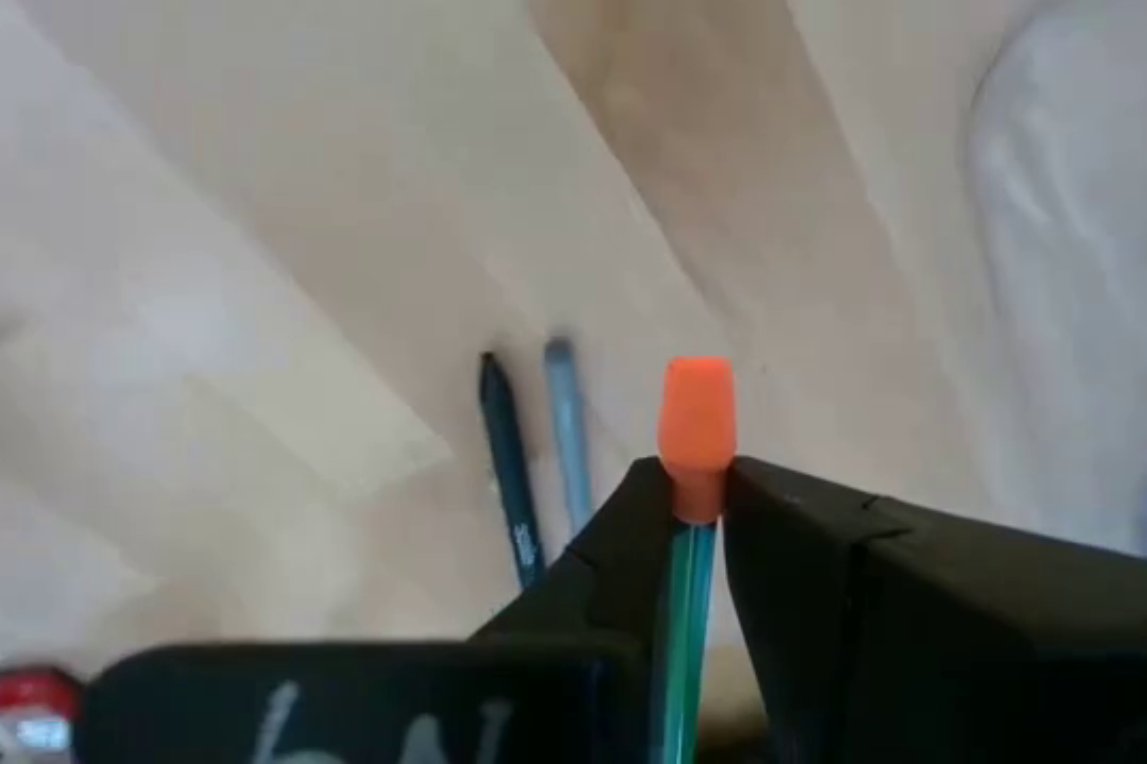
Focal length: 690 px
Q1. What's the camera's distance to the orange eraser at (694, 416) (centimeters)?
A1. 9.5 cm

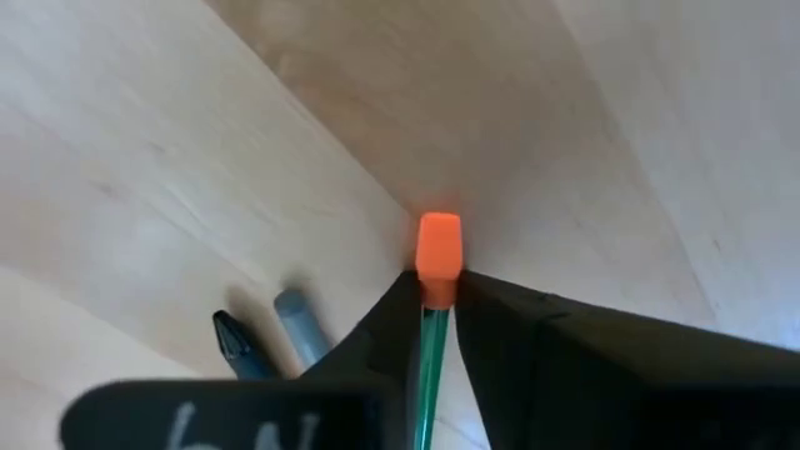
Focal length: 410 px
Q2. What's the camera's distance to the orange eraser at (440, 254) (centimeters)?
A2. 9.6 cm

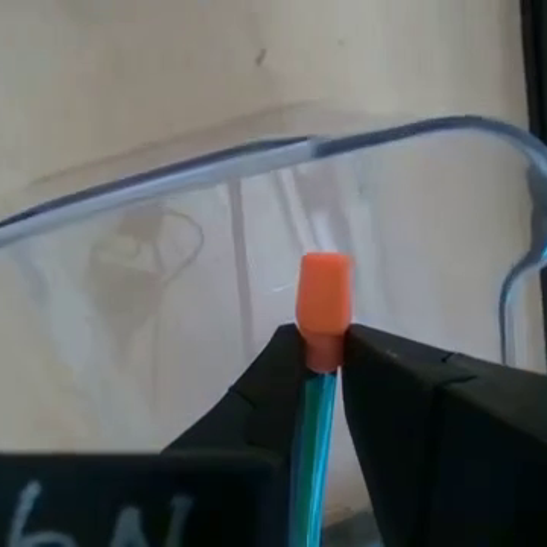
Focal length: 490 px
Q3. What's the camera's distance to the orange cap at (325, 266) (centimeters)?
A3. 9.5 cm

